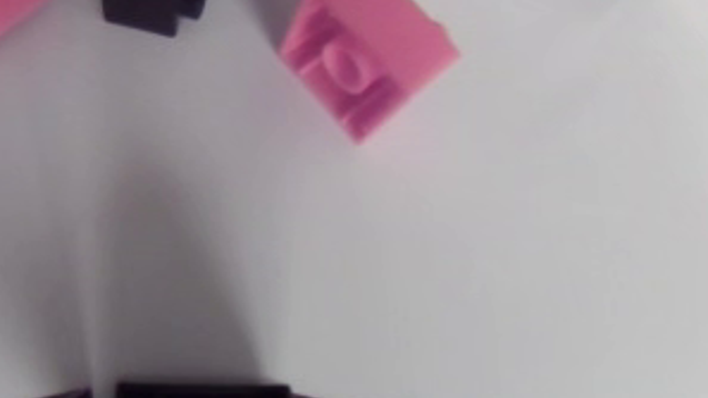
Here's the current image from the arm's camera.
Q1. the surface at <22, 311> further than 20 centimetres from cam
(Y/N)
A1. N

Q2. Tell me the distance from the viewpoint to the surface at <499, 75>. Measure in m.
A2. 0.160

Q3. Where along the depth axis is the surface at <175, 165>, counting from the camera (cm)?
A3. 11.8

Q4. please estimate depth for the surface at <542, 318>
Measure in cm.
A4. 14.5

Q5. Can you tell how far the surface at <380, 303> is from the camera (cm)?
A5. 12.8

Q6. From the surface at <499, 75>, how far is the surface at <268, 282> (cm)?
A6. 9.5

